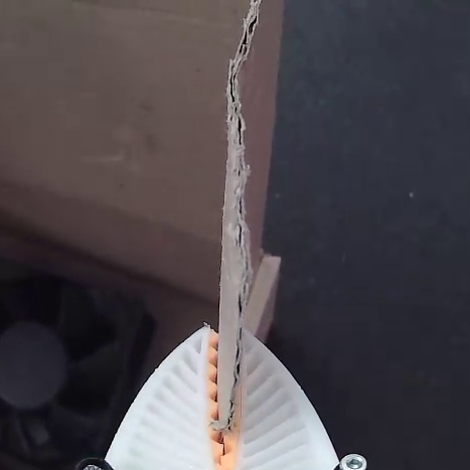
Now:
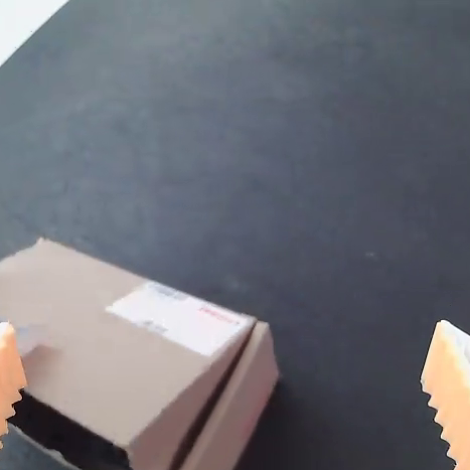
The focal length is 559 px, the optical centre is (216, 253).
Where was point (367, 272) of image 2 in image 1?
[408, 219]
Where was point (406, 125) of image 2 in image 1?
[455, 24]
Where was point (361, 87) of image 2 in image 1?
out of view
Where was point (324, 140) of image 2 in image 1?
[350, 24]
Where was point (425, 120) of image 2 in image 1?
out of view
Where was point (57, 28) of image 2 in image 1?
out of view
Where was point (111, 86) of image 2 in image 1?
out of view
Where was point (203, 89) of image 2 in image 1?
out of view
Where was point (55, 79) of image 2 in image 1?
out of view
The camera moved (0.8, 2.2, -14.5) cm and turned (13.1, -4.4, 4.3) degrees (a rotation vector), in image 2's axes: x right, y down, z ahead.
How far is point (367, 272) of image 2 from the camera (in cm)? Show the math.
In image 1: (408, 219)
Lens distortion: too large to triangulate
Depth by eye ≈ 41.9 cm
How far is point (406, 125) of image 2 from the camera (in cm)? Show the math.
In image 1: (455, 24)
Lens distortion: too large to triangulate
Depth by eye ≈ 50.3 cm
